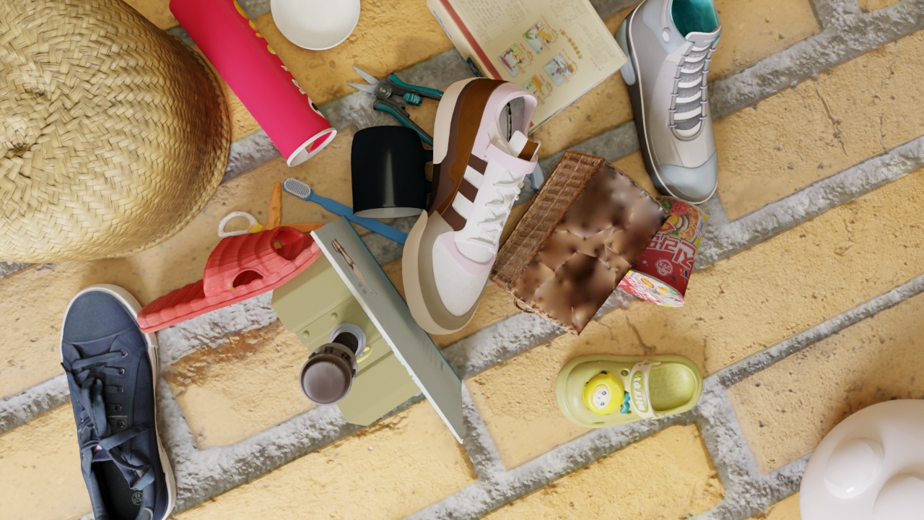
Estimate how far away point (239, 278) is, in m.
0.712
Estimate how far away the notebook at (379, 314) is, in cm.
72.2
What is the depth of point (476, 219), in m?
0.669
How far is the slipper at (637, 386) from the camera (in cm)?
80.8
